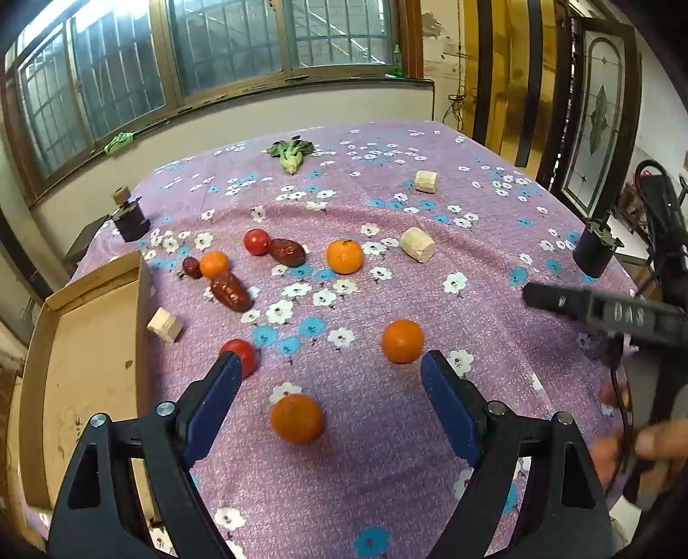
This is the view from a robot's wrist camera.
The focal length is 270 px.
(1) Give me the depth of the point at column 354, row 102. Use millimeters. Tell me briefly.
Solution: The point at column 354, row 102 is at a depth of 1142 millimeters.
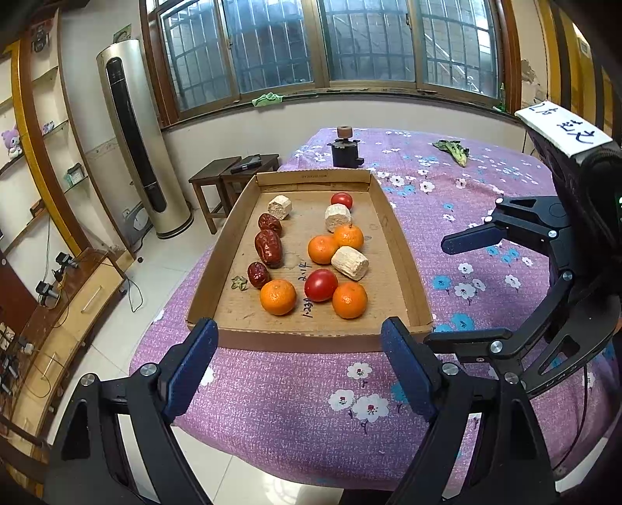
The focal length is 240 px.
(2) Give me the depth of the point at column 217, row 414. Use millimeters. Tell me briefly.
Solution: The point at column 217, row 414 is at a depth of 157 millimeters.
